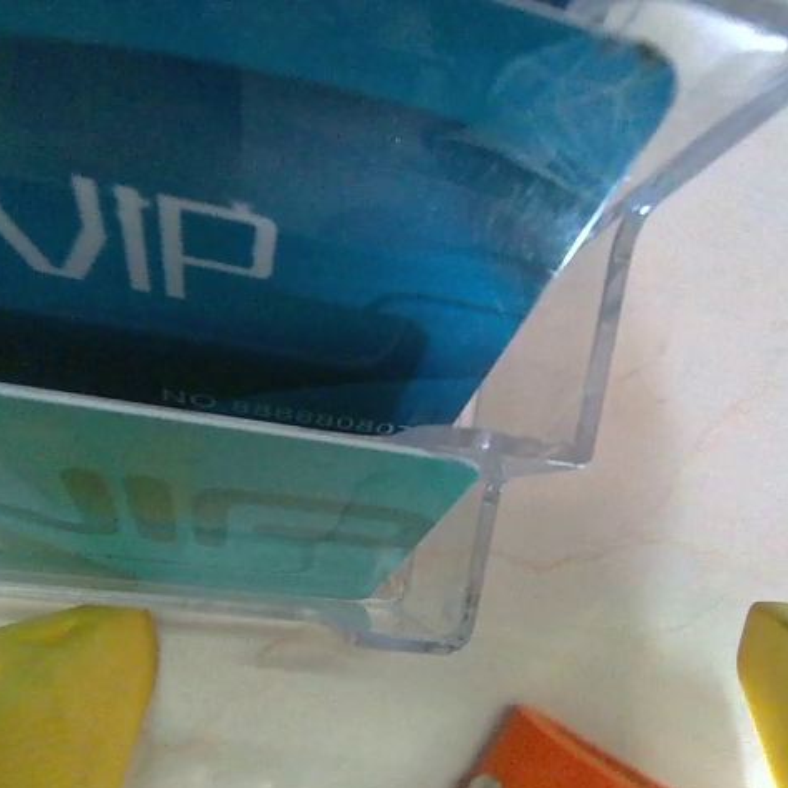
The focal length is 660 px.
Input: Operator question: is the orange cap at column 537, row 760 to the gripper's left in this view?
A) Yes
B) No
Output: B)
Input: Robot, how far up or down in your own frame do you need to shift to line up with the orange cap at column 537, row 760?
A) up: 23 mm
B) down: 23 mm
Output: B)
